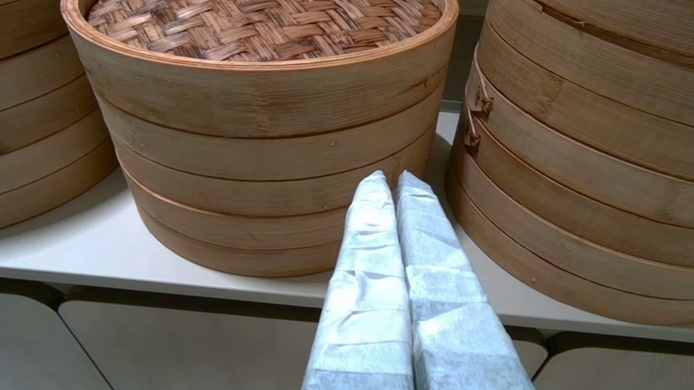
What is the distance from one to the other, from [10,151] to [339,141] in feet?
0.86

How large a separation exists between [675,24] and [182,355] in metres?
0.43

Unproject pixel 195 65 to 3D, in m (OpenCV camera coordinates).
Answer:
(-0.079, -0.067, 0.222)

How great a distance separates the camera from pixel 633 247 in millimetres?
267

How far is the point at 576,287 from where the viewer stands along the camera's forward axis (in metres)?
0.30

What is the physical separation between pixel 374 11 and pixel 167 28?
0.14 metres

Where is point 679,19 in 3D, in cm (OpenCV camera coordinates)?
(15.4, -8.2, 19.4)

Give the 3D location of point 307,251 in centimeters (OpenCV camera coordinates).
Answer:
(-3.0, 4.3, 32.4)

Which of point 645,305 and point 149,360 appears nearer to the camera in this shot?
point 645,305

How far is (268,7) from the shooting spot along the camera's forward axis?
281mm

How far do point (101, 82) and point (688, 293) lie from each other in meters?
0.41

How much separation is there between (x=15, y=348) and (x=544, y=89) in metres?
0.51

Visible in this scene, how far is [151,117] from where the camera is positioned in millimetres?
256

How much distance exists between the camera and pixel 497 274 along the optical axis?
33.9 centimetres

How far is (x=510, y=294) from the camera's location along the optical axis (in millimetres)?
327

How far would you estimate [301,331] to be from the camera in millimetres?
362

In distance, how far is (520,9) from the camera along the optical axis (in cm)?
26.4

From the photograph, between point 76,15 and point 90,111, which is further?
point 90,111

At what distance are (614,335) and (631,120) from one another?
0.620 feet

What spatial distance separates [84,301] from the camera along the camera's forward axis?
35.1cm
